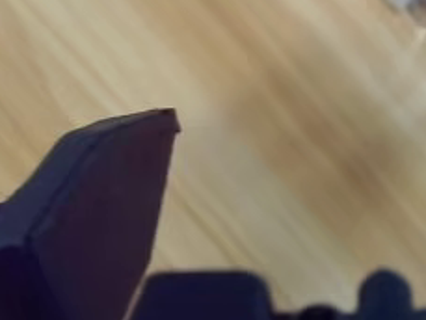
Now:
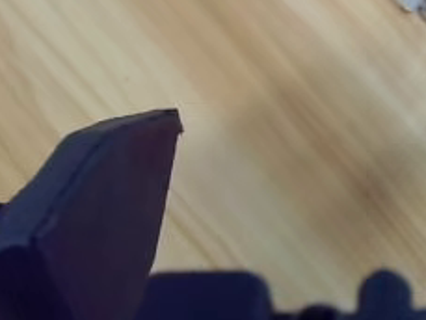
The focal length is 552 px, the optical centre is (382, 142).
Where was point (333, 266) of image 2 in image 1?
[329, 246]
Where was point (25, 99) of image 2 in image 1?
[41, 92]
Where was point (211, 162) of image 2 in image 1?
[214, 151]
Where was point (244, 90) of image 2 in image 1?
[244, 83]
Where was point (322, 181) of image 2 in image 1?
[317, 169]
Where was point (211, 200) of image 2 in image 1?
[214, 186]
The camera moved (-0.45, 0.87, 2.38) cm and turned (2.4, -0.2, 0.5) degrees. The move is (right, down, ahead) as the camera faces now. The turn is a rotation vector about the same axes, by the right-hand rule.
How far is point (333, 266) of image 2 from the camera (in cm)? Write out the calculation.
In image 1: (329, 246)
Lens distortion: small
Without the rotation = (329, 246) rotated by (-2.4, 0.2, -0.5) degrees = (332, 271)
Parallax in y = 271 − 266 = 5 px, too small to triangulate
Depth ≈ 29.2 cm
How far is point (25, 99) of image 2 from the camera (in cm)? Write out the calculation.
In image 1: (41, 92)
Lens distortion: small
Without the rotation = (41, 92) rotated by (-2.4, 0.2, -0.5) degrees = (44, 118)
Parallax in x = 44 − 25 = 19 px
Pixels from centre = 44 − 382 = -338 px
Depth = (focal length × move right − pixels from centre × move ahead) / parallax = (552 × (-0.45) − (-338) × 2.38) / 19 = (-248.4 − (-804.44)) / 19 = 556.04 / 19 = 29.3 cm
